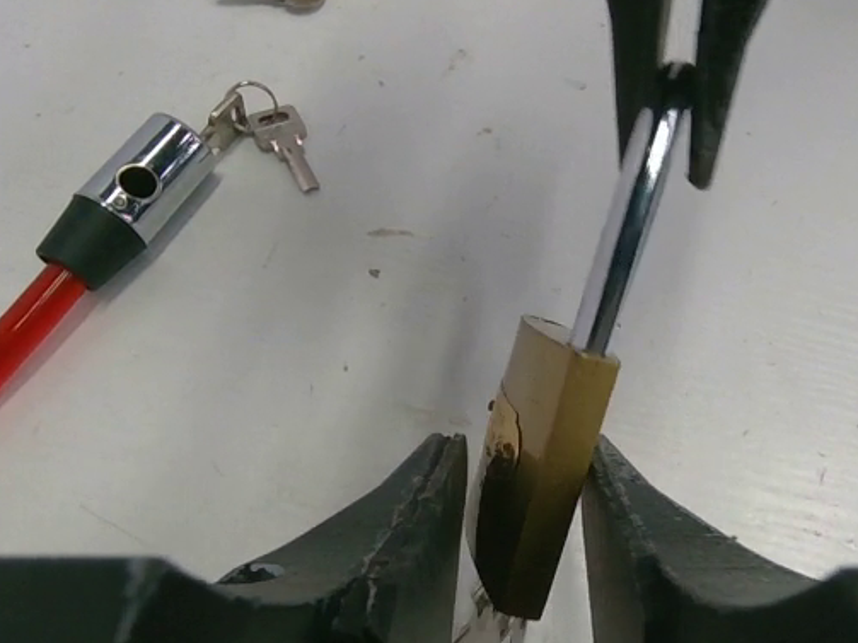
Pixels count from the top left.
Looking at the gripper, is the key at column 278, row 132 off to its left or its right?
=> Left, as far as I can tell.
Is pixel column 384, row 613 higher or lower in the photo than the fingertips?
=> In the photo, pixel column 384, row 613 appears lower than the fingertips.
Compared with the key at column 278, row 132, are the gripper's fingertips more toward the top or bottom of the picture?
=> The gripper's fingertips are closer to the bottom edge than the key at column 278, row 132.
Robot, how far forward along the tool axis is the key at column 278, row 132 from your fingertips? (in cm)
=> 13.9 cm along the approach axis.
